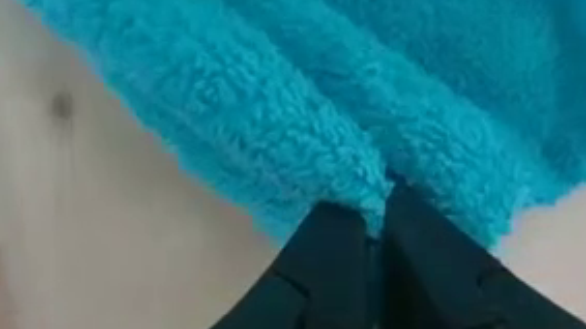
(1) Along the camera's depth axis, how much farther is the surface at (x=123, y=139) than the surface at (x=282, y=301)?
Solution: 72 mm
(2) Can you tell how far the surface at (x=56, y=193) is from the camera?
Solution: 138 mm
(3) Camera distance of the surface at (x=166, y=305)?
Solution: 140 mm
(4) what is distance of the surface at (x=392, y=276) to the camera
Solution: 81 mm
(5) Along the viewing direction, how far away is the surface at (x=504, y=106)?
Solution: 134 mm
